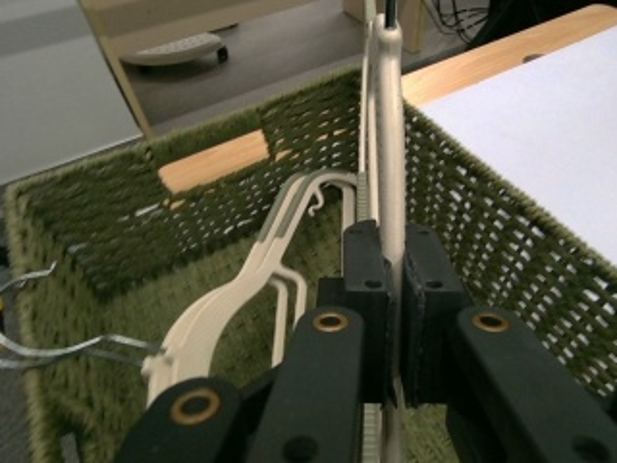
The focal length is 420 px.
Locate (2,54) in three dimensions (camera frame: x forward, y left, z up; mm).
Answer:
(1111, 762, 443)

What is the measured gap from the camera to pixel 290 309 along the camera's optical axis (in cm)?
31.2

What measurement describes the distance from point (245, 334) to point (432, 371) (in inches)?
9.88

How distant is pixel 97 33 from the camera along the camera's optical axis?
120.4 centimetres

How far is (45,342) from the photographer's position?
20.9 cm

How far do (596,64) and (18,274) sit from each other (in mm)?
653

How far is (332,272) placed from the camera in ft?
1.125

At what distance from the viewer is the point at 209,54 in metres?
1.910

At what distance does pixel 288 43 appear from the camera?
192.5 cm

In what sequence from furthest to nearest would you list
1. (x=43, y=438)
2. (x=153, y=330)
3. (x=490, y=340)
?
(x=153, y=330) → (x=43, y=438) → (x=490, y=340)

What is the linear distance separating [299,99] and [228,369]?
0.205 m

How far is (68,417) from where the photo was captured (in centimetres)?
19.9

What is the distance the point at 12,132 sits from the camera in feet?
4.031

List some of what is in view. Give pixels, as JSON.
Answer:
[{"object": "cream plastic hanger", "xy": [384, 145]}]

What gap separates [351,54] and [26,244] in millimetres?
1784

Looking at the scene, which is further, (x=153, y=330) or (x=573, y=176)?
(x=573, y=176)

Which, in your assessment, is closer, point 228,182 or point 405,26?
point 228,182

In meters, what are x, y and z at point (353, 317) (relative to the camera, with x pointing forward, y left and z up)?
(0.074, -0.008, -0.015)
